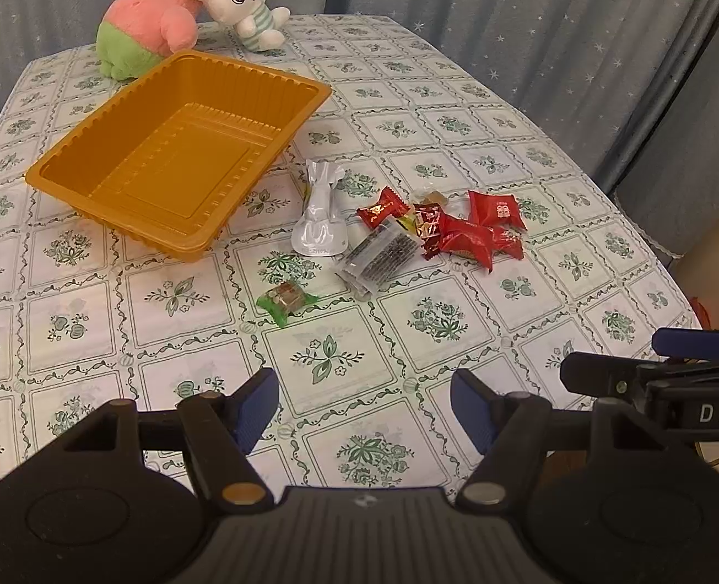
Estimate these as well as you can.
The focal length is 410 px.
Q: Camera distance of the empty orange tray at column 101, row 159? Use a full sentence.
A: Seen from the camera, the empty orange tray at column 101, row 159 lies at a depth of 354 mm.
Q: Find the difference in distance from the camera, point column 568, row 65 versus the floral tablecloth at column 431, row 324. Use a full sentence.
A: Point column 568, row 65 sits deeper in the scene than the floral tablecloth at column 431, row 324, by 699 mm.
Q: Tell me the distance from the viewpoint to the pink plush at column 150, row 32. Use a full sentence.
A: In camera coordinates, the pink plush at column 150, row 32 has a depth of 419 mm.
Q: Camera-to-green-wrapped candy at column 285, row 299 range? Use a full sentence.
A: From where the picture was taken, the green-wrapped candy at column 285, row 299 is about 317 mm away.
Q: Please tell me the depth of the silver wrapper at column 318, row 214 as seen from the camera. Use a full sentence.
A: The silver wrapper at column 318, row 214 sits 371 mm from the camera.
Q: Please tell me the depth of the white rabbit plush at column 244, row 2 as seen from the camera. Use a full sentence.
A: Along the camera's viewing axis, the white rabbit plush at column 244, row 2 is 488 mm out.
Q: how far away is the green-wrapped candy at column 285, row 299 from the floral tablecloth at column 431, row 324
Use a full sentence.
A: The floral tablecloth at column 431, row 324 and the green-wrapped candy at column 285, row 299 are 124 mm apart.
